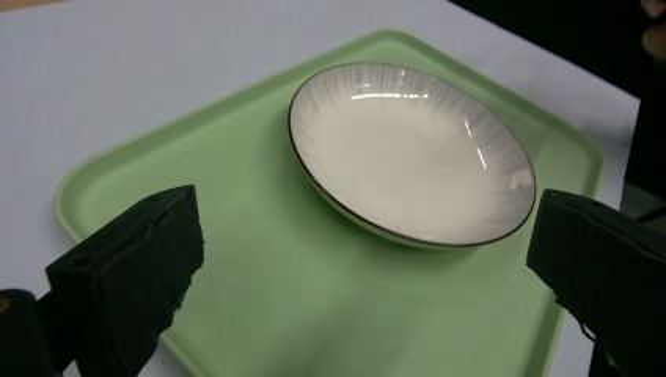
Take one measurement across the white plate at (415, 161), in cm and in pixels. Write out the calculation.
Physical size ≈ 17.7 cm
Edge pixels: (294, 99), (526, 215)
Apparent size = sqrt((526 - 294)^2 + (215 - 99)^2) = 259 px
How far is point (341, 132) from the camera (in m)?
0.27
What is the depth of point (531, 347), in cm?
19.5
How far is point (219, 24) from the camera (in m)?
0.35
